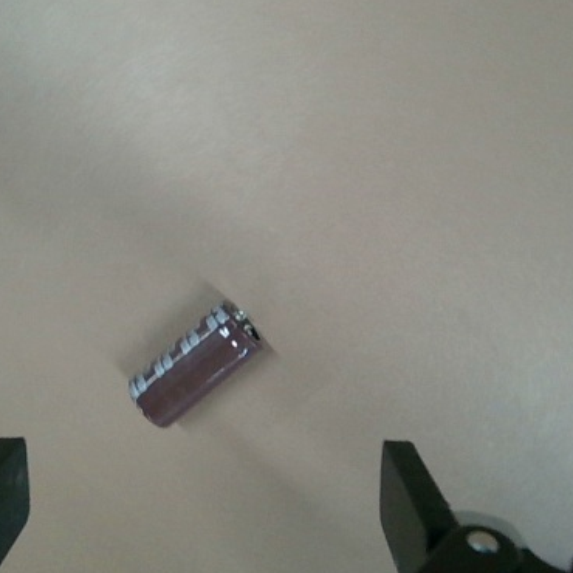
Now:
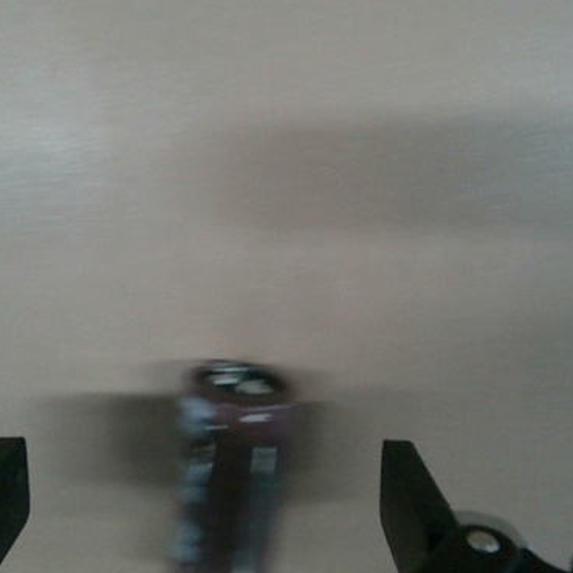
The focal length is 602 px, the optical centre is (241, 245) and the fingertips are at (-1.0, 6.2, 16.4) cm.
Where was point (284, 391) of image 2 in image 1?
[258, 340]
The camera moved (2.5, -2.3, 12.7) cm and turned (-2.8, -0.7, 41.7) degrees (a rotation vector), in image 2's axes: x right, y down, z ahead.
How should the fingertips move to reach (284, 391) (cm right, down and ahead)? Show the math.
Same point in image 1: (258, 340)
Lens distortion: small
Corrected for the turn = (258, 340) rotated by (2.8, 0.7, -41.7) degrees = (313, 275)
Disparity in y = 275 − 391 = -116 px
Pixels from centre = 275 − 245 = 30 px
Depth = (focal length × move down − pixels from centre × move ahead) / disparity = (602 × (-2.3) − 30 × 12.7) / (-116) = (-1384.6 − 381) / (-116) = -1765.6 / (-116) = 15.2 cm
Right of the camera = (x − centre x) × depth / focal length = (284 − 241) × 15.2 / 602 = 1.1 cm
Down from the camera = (y − centre y) × depth / focal length = (391 − 245) × 15.2 / 602 = 3.7 cm
From the fingertips = (right, down, depth) − fingertips = (1.1, 3.7, 15.2) − (-1.0, 6.2, 16.4) = (2.1, -2.5, -1.2) cm
Between the fingers? no
